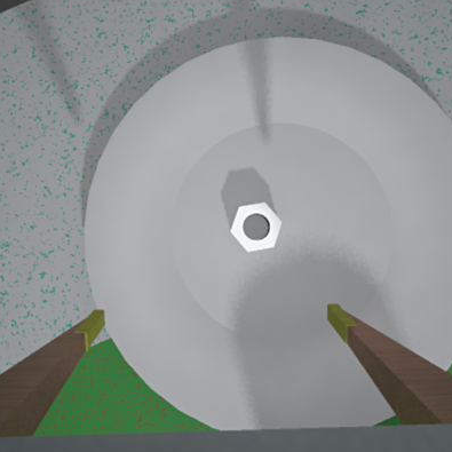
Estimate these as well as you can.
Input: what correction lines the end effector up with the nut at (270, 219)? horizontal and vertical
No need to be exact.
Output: 3 cm right, 3 cm up
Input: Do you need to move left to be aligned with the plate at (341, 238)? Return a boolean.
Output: false
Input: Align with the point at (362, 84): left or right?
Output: right
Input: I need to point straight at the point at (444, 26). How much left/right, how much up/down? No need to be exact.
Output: 15 cm right, 15 cm up
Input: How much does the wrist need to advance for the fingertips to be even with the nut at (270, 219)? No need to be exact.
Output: 5 cm
